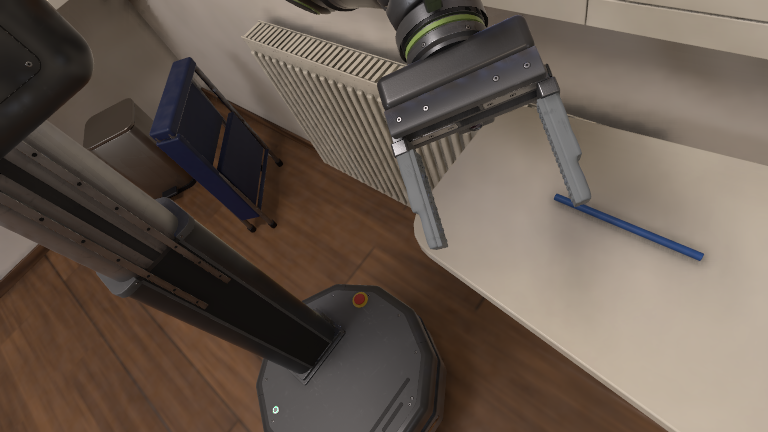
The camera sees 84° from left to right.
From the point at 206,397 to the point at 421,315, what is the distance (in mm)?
829

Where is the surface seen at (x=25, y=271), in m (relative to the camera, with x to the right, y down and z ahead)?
(-1.816, 0.281, 2.184)

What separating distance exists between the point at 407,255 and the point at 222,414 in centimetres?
85.0

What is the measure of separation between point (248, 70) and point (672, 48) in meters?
1.539

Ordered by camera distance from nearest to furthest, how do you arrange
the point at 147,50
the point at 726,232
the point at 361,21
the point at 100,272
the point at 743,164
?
1. the point at 726,232
2. the point at 743,164
3. the point at 100,272
4. the point at 361,21
5. the point at 147,50

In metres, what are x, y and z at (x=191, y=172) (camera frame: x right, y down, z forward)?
(-0.676, -0.153, 1.514)

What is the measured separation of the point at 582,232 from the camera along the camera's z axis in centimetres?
54.8

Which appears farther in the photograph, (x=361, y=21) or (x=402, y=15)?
(x=361, y=21)

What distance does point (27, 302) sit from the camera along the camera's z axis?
207.8 centimetres

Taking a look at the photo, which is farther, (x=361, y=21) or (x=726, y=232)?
(x=361, y=21)

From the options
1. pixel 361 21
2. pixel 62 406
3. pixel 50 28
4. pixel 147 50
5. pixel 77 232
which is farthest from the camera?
pixel 147 50

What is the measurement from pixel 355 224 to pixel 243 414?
0.787 metres

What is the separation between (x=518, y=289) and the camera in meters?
0.535

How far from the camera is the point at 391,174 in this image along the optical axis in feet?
4.334

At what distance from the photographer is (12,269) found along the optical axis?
214.1 centimetres

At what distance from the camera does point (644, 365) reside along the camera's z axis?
455 millimetres

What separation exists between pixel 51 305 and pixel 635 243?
2419 millimetres

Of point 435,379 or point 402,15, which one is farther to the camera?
point 435,379

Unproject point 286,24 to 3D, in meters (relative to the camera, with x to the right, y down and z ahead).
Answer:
(-0.278, -0.546, 1.229)

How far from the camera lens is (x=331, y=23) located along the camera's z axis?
107.5cm

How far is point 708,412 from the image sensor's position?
0.420 m

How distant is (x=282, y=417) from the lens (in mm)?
1162

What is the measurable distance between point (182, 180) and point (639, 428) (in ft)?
6.751
